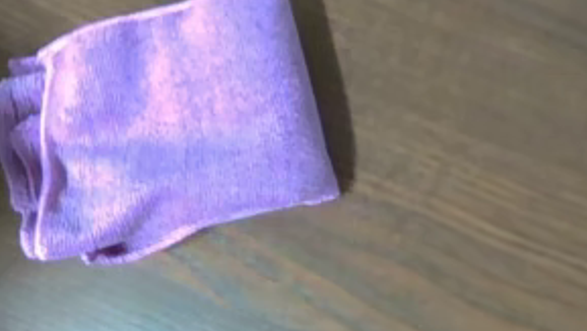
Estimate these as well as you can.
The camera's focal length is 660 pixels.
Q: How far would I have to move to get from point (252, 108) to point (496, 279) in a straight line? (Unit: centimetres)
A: roughly 15.3 cm
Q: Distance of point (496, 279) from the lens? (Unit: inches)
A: roughly 12.6 in
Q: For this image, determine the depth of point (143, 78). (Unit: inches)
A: roughly 14.3 in
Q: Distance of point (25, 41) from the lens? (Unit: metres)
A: roughly 0.397 m
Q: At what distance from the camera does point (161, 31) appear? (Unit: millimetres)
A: roughly 362 mm
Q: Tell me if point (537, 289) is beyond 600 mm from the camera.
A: no
